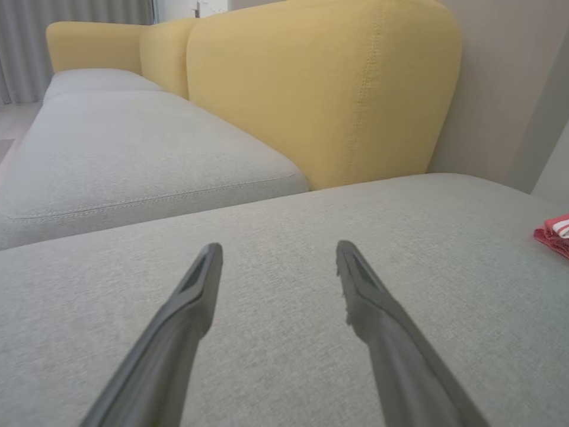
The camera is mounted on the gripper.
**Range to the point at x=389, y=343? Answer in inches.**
2.6 in

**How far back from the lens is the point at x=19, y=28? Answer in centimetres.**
243.4 cm

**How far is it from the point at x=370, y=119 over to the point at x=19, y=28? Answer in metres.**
3.464 m

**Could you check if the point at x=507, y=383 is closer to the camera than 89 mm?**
nope

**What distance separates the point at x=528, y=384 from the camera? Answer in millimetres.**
175 mm

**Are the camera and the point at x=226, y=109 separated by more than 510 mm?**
yep

